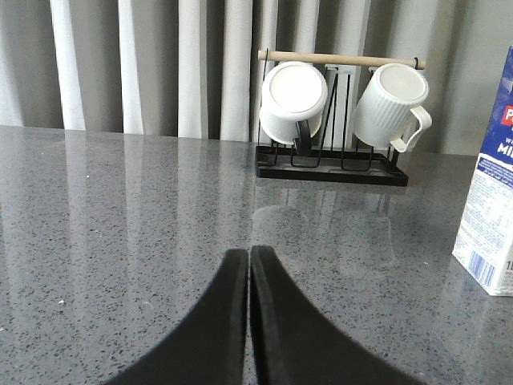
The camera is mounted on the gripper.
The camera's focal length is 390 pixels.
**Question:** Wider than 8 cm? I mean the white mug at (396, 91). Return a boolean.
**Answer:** True

